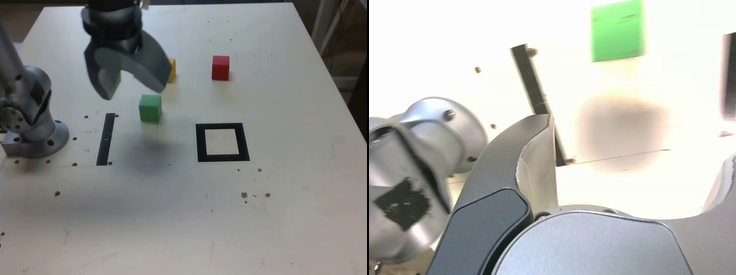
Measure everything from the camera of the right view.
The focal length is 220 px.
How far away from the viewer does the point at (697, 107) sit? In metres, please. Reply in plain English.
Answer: From the lens, the point at (697, 107) is about 0.211 m away.
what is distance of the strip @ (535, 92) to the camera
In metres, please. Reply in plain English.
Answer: From the lens, the strip @ (535, 92) is about 0.222 m away.
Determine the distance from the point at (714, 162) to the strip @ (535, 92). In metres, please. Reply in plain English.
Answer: Between the point at (714, 162) and the strip @ (535, 92), the distance is 0.203 m.
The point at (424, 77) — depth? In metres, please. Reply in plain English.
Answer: Seen from the camera, the point at (424, 77) lies at a depth of 0.229 m.
